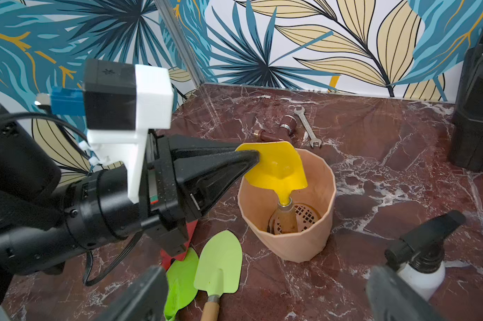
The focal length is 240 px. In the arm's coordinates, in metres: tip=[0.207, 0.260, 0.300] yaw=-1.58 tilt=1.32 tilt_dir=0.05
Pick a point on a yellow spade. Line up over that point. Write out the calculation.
Yellow spade: at (278, 173)
Spot straight below the gripper: below the picture
Error right in the picture ≈ -0.012 m
Error up in the picture ≈ 0.137 m
Picture right, in the arm's axes = (cos(yaw), sin(yaw)) = (cos(-1.58), sin(-1.58)) = (-0.009, -1.000)
Picture up, in the arm's axes = (-sin(yaw), cos(yaw)) = (1.000, -0.009)
Move = error right × picture right + error up × picture up = -0.012 × (-0.009, -1.000) + 0.137 × (1.000, -0.009) = (0.137, 0.011) m
Goal = tip + move = (0.207, 0.260) + (0.137, 0.011) = (0.344, 0.271) m
Length of the move = √(0.137² + 0.011²) = 0.137 m
Lined up before moving (within 0.02 m)? 0.137 ≥ 0.02, so no
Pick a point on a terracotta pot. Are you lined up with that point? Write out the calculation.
Terracotta pot: at (297, 246)
Spot straight below the gripper: below the picture
Error right in the picture ≈ -0.010 m
Error up in the picture ≈ 0.110 m
Picture right, in the arm's axes = (cos(yaw), sin(yaw)) = (cos(-1.58), sin(-1.58)) = (-0.009, -1.000)
Picture up, in the arm's axes = (-sin(yaw), cos(yaw)) = (1.000, -0.009)
Move = error right × picture right + error up × picture up = -0.010 × (-0.009, -1.000) + 0.110 × (1.000, -0.009) = (0.110, 0.009) m
Goal = tip + move = (0.207, 0.260) + (0.110, 0.009) = (0.317, 0.269) m
Length of the move = √(0.110² + 0.009²) = 0.110 m
Lined up (within 0.02 m)? 0.110 ≥ 0.02, so no
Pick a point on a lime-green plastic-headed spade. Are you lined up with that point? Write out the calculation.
Lime-green plastic-headed spade: at (220, 265)
Spot straight below the gripper: below the picture
Error right in the picture ≈ -0.152 m
Error up in the picture ≈ 0.134 m
Picture right, in the arm's axes = (cos(yaw), sin(yaw)) = (cos(-1.58), sin(-1.58)) = (-0.009, -1.000)
Picture up, in the arm's axes = (-sin(yaw), cos(yaw)) = (1.000, -0.009)
Move = error right × picture right + error up × picture up = -0.152 × (-0.009, -1.000) + 0.134 × (1.000, -0.009) = (0.135, 0.151) m
Goal = tip + move = (0.207, 0.260) + (0.135, 0.151) = (0.342, 0.411) m
Length of the move = √(0.135² + 0.151²) = 0.203 m
Lined up (within 0.02 m)? 0.203 ≥ 0.02, so no
